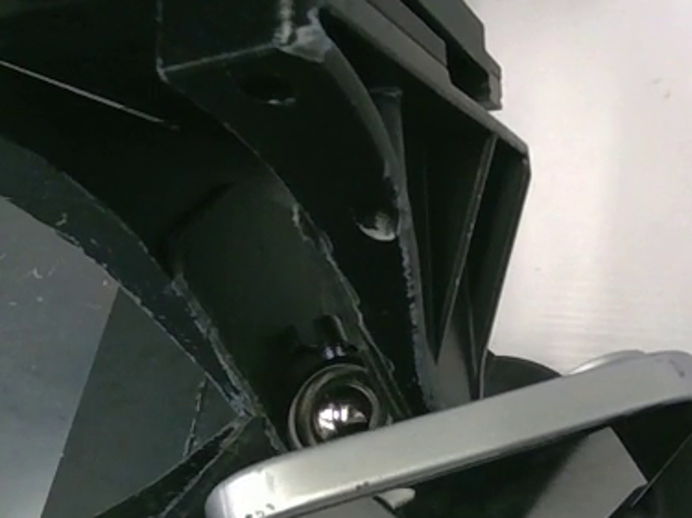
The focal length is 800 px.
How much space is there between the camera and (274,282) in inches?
7.29

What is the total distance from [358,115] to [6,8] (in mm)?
50

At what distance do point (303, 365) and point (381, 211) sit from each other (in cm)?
6.7

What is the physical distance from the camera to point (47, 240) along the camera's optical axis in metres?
0.493

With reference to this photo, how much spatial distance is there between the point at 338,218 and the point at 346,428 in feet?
0.191

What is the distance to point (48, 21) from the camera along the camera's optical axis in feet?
0.395

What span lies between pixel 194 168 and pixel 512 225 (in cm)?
7.2

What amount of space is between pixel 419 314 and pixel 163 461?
0.286m

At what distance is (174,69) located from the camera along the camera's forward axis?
0.107 meters

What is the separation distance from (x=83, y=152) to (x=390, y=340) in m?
0.063

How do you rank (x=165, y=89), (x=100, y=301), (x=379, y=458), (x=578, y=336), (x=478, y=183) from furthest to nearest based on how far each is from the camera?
(x=100, y=301)
(x=578, y=336)
(x=478, y=183)
(x=165, y=89)
(x=379, y=458)

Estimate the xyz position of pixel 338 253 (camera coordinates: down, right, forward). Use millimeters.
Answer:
(-1, -1, 143)

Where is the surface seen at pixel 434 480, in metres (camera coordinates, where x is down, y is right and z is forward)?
(0.028, 0.011, 0.098)

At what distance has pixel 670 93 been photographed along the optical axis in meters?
0.436

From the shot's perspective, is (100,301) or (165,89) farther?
(100,301)

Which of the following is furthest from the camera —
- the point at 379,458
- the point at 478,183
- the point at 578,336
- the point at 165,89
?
the point at 578,336

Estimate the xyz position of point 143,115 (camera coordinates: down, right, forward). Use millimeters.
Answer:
(-26, -36, 154)

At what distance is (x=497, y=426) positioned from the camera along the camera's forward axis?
0.320ft

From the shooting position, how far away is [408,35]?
132mm

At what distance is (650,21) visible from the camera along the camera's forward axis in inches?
18.30

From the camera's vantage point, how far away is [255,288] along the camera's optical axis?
17.9 cm

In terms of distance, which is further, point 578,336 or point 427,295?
point 578,336

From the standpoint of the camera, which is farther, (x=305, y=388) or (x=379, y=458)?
(x=305, y=388)
